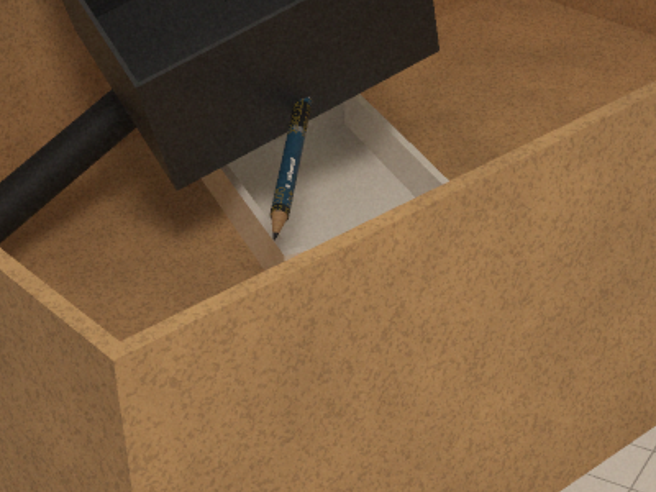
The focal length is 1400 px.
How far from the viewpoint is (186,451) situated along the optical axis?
437 millimetres

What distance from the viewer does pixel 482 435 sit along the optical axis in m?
0.543

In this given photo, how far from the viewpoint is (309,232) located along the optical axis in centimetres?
77.2

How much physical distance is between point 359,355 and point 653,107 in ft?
0.508

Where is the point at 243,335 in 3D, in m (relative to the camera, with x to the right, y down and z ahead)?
(-0.026, 0.028, 0.434)

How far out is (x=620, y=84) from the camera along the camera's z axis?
0.917 metres

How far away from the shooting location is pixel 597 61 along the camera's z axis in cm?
94.9

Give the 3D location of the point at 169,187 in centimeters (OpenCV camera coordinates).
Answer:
(-9.4, -3.4, 82.7)

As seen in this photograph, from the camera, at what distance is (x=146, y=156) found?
0.862 meters

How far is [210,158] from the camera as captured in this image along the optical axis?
70.3 cm

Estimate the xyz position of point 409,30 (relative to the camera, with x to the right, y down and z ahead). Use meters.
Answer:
(0.041, -0.109, 0.709)

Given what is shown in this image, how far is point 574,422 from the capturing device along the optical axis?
1.919 ft

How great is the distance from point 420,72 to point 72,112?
0.798ft

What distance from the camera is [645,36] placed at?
3.212ft
